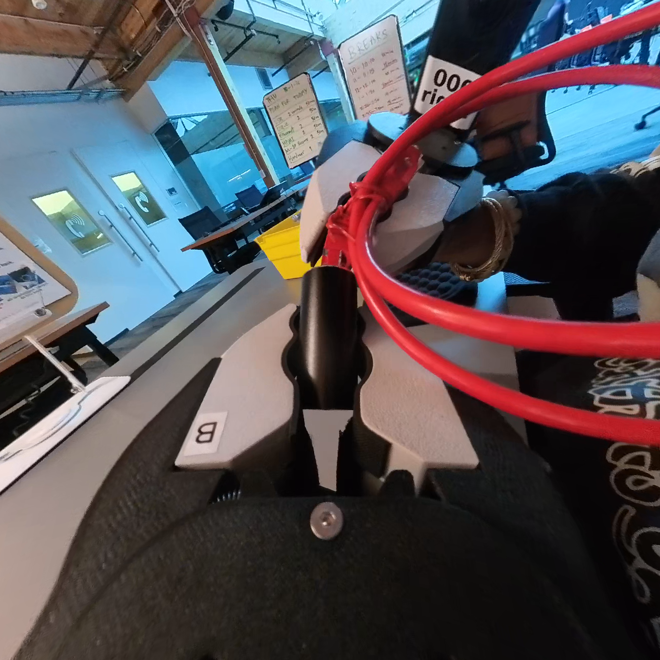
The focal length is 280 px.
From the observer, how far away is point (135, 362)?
0.567m

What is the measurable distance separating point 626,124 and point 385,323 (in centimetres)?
414.1

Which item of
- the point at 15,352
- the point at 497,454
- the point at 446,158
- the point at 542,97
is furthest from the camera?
the point at 542,97

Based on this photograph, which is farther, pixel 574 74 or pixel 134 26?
pixel 134 26

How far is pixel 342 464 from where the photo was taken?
17.1 cm

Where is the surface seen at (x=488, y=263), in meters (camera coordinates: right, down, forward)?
(0.144, -0.061, 0.251)

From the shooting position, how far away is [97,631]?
1.50 inches

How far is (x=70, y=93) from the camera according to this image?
144.78 inches

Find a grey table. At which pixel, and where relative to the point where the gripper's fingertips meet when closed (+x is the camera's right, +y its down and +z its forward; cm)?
(89, 464), offset (-28.2, 16.8, 18.2)

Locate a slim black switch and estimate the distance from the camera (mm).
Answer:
[327, 357], 95 mm

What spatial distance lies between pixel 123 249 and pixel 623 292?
5488mm

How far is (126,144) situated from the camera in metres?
4.472

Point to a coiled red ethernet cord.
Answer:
(500, 328)

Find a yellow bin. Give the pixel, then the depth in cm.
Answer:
(282, 246), 53.1 cm

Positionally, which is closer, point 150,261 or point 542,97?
point 542,97

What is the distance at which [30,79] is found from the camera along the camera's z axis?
3.461m

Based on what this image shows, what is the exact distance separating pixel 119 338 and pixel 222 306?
14.763 feet

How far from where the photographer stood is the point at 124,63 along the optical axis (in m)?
4.083

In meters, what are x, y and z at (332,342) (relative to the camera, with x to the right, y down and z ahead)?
(0.001, 0.005, 0.097)

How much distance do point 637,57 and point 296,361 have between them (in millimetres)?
5561

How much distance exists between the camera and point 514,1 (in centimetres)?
12.7
